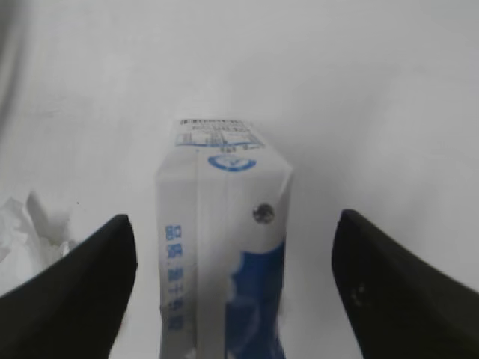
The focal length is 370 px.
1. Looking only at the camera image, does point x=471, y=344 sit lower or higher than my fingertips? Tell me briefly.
In the camera image, point x=471, y=344 appears lower than the fingertips.
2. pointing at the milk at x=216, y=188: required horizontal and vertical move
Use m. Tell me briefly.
0.006 m to the left and 0.029 m up, roughly.
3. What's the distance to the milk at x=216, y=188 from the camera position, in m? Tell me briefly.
The camera is 0.095 m from the milk at x=216, y=188.
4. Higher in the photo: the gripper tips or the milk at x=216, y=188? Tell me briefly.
The milk at x=216, y=188 is higher in the photo.
